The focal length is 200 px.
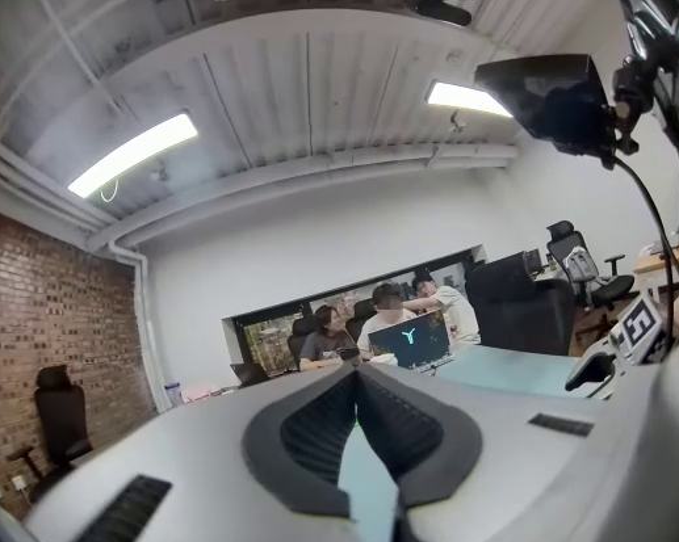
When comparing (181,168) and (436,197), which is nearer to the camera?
(181,168)

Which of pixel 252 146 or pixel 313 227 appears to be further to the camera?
pixel 313 227

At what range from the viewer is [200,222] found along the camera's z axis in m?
2.15

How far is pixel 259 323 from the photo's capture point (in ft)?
7.29

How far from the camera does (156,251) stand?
2.00 metres

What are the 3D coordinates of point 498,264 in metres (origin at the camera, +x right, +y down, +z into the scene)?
(0.629, -0.024, 0.662)

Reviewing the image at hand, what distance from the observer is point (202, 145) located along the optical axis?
1443 millimetres

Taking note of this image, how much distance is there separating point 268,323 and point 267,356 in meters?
0.40

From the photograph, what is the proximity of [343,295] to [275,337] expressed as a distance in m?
0.95

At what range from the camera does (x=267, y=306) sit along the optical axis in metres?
2.06

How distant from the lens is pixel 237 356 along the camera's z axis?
199.3 cm

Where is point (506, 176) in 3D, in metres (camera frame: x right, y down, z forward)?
(2.533, -1.434, 2.299)

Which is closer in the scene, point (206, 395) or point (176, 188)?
point (206, 395)

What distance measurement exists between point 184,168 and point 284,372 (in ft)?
8.21

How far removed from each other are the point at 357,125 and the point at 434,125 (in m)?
1.03

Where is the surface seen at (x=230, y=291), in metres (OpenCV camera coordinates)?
(-1.208, 0.236, 2.037)

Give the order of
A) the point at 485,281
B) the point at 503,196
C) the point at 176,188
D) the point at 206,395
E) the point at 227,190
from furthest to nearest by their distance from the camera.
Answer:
the point at 503,196
the point at 176,188
the point at 227,190
the point at 206,395
the point at 485,281

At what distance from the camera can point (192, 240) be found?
82.30 inches

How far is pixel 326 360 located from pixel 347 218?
159.9 centimetres

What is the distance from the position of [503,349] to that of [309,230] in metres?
2.08

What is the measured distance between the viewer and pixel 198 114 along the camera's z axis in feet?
3.77

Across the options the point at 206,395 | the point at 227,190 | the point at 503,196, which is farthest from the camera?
the point at 503,196

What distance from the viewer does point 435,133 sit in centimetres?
214.5
